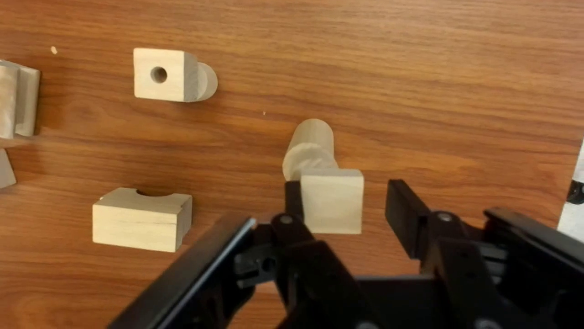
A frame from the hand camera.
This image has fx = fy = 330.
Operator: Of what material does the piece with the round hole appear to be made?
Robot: It appears to be made of light-coloured, unpainted wood.
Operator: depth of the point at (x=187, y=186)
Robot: 27.8 centimeters.
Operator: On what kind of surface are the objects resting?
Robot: A brown wood-grain surface
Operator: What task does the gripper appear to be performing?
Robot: The gripper appears to be picking up or placing a small block.
